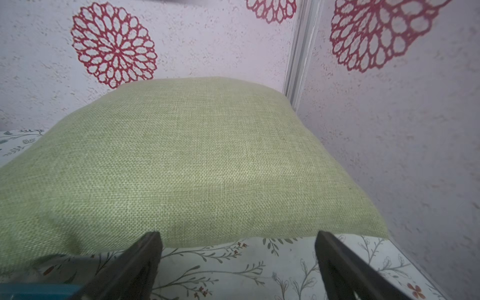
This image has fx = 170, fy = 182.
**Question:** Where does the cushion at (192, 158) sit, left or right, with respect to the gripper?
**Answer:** That's left.

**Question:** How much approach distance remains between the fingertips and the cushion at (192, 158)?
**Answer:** Something like 7.4 centimeters.

